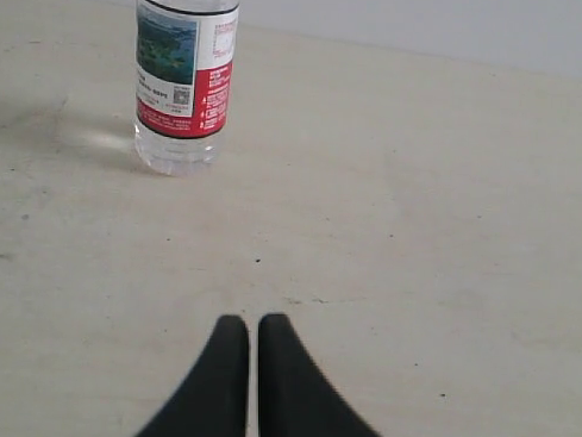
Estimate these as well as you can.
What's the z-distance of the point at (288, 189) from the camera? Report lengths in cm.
43.7cm.
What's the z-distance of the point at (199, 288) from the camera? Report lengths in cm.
34.7cm.
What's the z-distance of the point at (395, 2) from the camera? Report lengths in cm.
62.7cm.
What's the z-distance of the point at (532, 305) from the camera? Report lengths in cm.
38.9cm.
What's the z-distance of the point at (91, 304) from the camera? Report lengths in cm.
32.4cm.
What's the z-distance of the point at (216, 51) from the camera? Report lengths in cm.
35.9cm.
